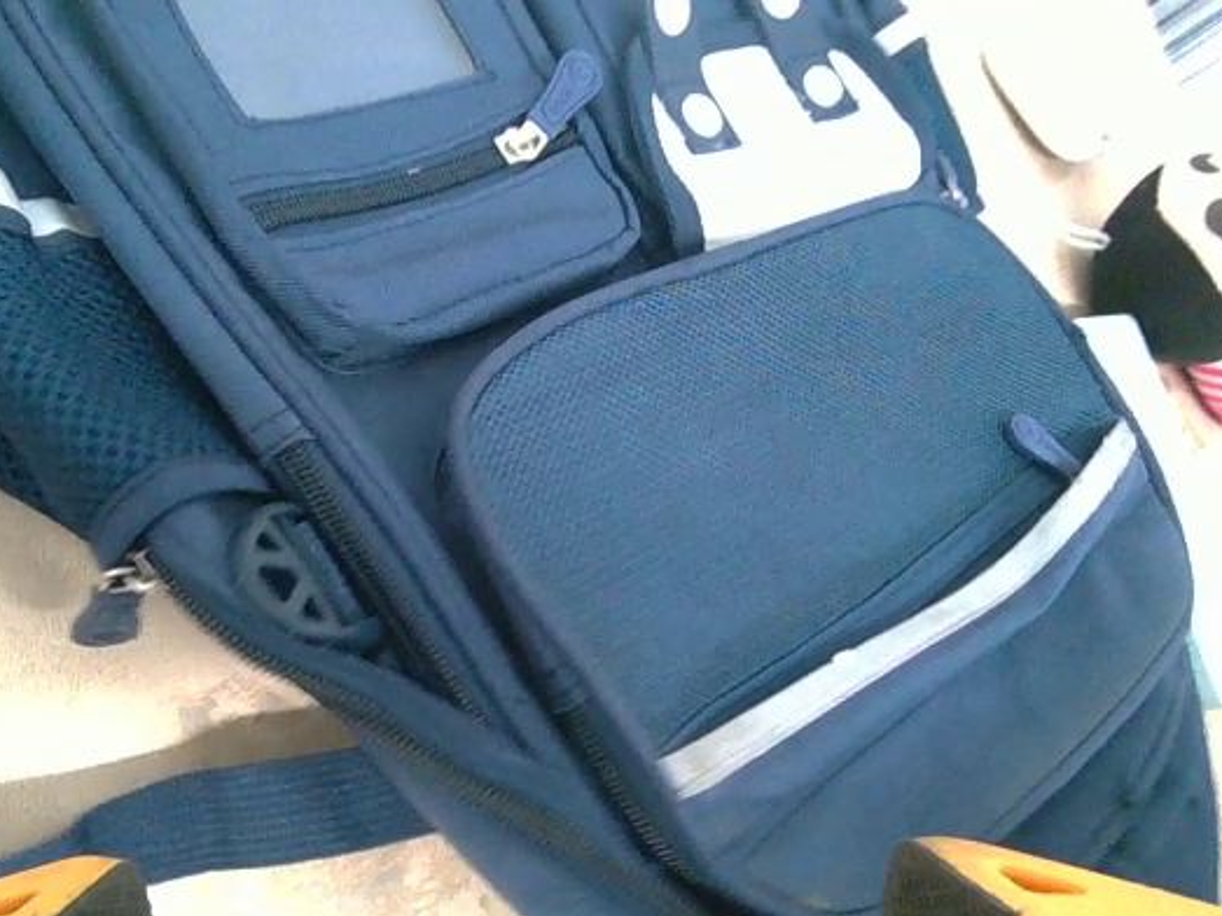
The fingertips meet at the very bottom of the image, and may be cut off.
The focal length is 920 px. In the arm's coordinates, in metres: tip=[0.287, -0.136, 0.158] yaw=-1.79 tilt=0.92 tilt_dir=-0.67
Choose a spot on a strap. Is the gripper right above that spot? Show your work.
Strap: pixel (206, 819)
Spot straight below the gripper: (211, 890)
Offset right in the image ≈ -0.005 m
Offset up in the image ≈ 0.016 m
Image right, in the arm's axes = (cos(yaw), sin(yaw)) = (cos(-1.79), sin(-1.79)) = (-0.217, -0.976)
Image up, in the arm's axes = (-sin(yaw), cos(yaw)) = (0.976, -0.217)
Move = offset right × image right + offset up × image up = -0.005 × (-0.217, -0.976) + 0.016 × (0.976, -0.217) = (0.017, 0.001) m
Target = tip + move = (0.287, -0.136) + (0.017, 0.001) = (0.304, -0.135) m
Distance to move = √(0.017² + 0.001²) = 0.017 m
Lined up (within 0.02 m)? 0.017 < 0.02, so yes
